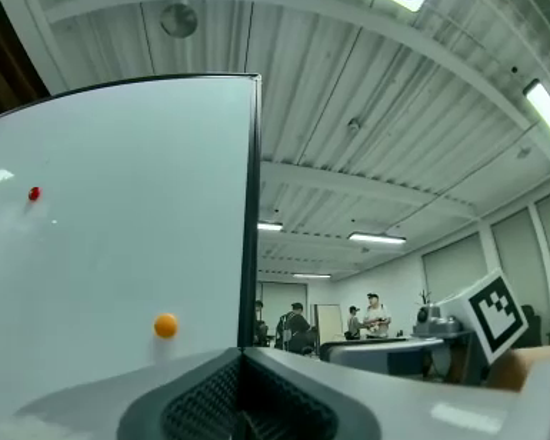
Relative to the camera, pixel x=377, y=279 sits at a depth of 4.7m.
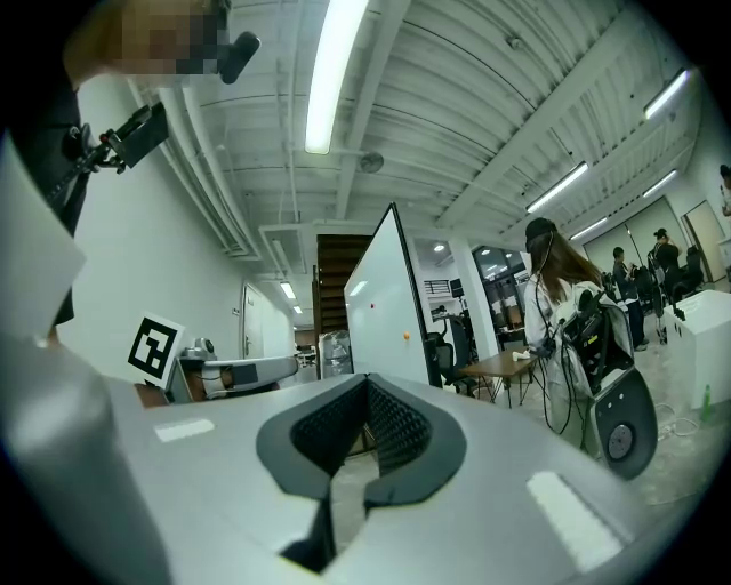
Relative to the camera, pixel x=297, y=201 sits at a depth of 1.9m.
